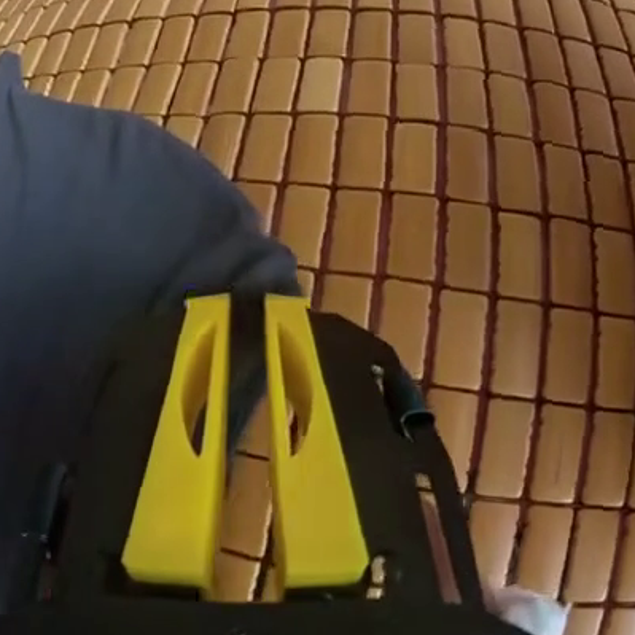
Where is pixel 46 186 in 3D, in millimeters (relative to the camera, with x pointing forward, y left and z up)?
(231, 163, 80)

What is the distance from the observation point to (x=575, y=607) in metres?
0.161

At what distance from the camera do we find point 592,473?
0.579 feet

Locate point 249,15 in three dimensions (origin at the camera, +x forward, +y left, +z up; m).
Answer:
(0.251, 0.040, 0.199)

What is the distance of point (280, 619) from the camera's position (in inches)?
1.92

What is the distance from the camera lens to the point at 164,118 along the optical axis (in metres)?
0.240

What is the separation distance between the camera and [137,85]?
0.249 meters

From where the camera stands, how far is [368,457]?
0.077 meters

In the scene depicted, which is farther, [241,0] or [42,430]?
[241,0]

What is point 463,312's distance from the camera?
19.7cm

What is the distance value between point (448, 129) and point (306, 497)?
20.8cm

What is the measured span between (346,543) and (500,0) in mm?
319

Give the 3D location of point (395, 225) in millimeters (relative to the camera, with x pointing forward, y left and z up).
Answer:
(209, -38, 43)

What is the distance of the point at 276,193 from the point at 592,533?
222 mm

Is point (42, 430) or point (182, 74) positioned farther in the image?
point (182, 74)

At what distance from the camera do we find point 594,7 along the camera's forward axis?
0.234m

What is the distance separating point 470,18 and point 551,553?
0.969ft

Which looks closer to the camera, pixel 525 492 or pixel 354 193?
pixel 525 492

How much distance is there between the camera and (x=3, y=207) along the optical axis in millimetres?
233

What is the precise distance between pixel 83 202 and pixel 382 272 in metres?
0.170

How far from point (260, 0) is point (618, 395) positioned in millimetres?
312
